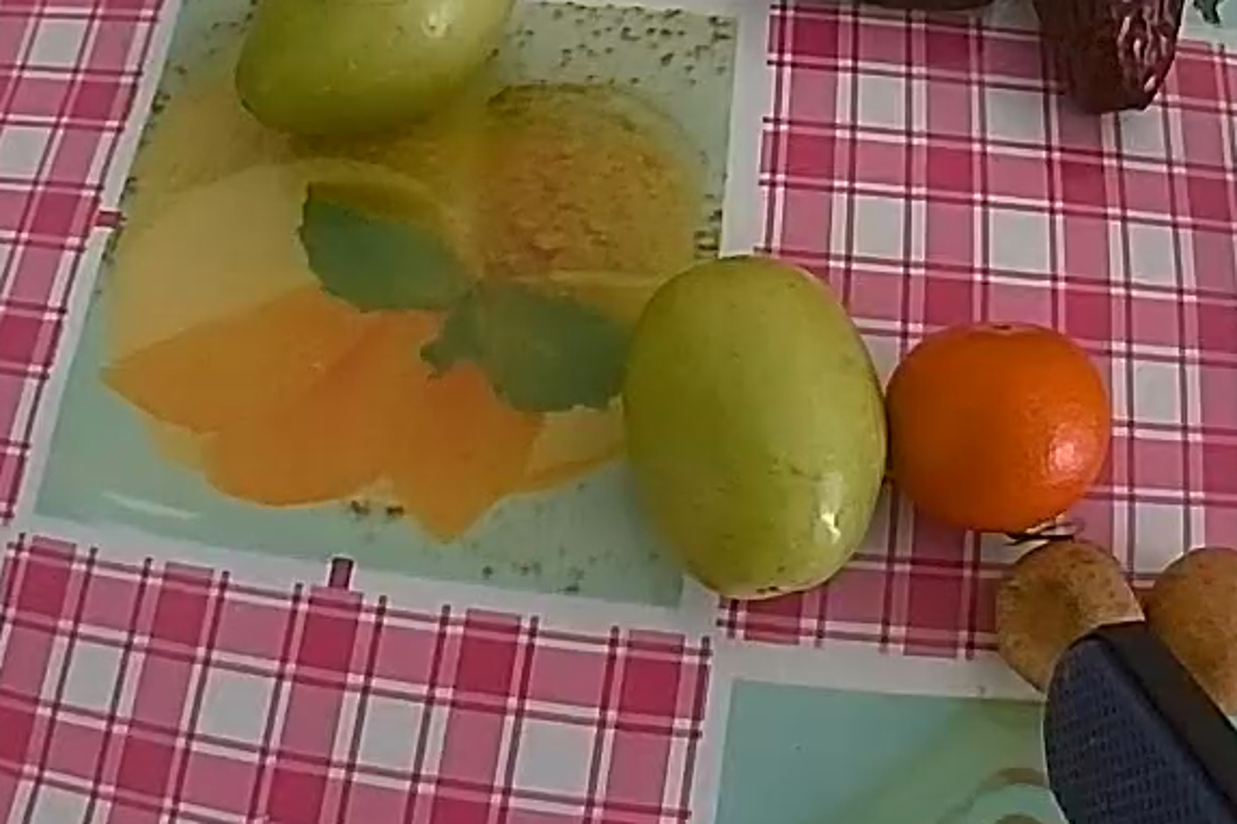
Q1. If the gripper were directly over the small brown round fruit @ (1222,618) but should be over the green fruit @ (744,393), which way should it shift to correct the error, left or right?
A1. left

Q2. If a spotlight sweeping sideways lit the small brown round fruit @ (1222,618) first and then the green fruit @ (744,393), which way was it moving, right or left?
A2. left

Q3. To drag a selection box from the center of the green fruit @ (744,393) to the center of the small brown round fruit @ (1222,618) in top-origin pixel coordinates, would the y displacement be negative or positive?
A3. positive

